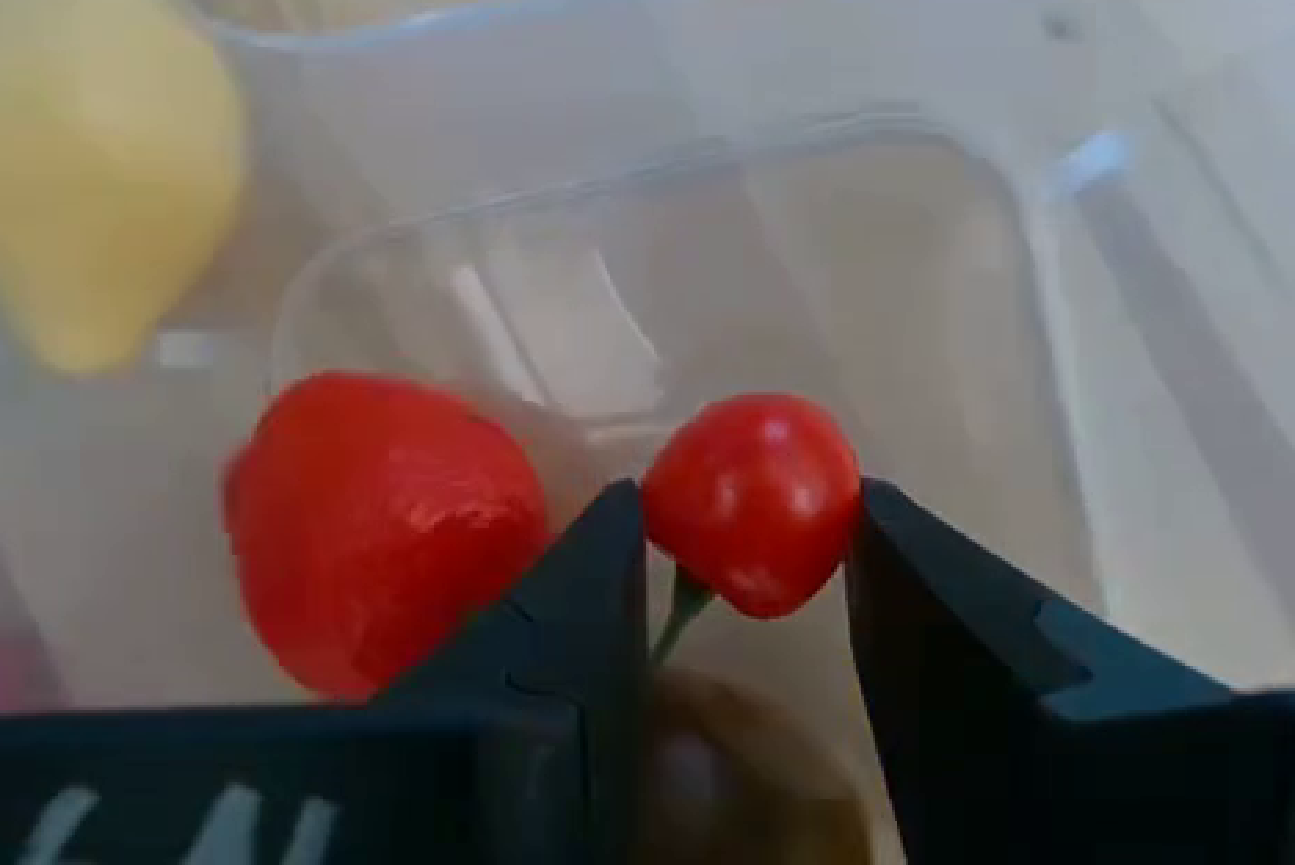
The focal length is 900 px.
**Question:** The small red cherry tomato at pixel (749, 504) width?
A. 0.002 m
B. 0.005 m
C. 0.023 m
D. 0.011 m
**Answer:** C

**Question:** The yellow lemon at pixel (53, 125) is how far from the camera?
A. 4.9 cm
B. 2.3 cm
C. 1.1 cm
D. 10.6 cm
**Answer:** D

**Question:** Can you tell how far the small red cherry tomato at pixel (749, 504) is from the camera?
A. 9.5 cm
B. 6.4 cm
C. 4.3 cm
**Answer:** A

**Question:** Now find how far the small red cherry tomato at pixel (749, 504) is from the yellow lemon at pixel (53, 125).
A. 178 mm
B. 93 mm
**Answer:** B

